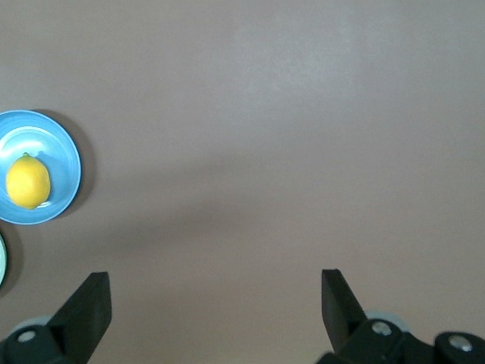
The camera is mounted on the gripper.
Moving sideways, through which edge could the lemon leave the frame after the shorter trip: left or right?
left

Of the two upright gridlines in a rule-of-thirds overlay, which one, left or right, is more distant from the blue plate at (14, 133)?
right

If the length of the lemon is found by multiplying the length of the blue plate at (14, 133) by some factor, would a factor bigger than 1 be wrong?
yes

